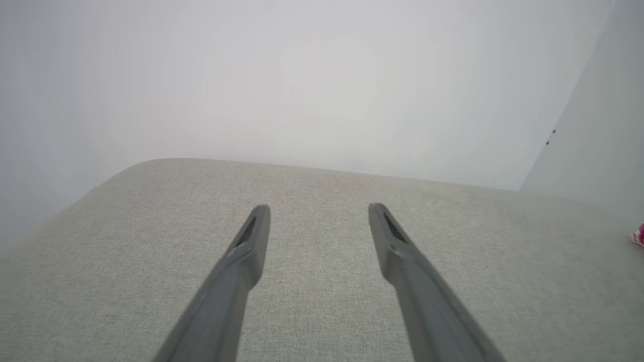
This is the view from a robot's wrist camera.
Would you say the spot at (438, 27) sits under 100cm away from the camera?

Yes.

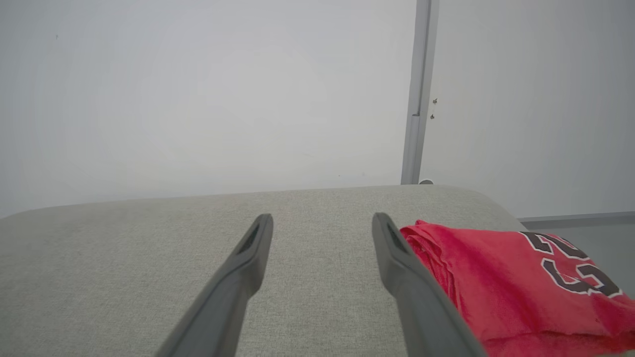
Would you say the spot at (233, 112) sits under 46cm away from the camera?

No.

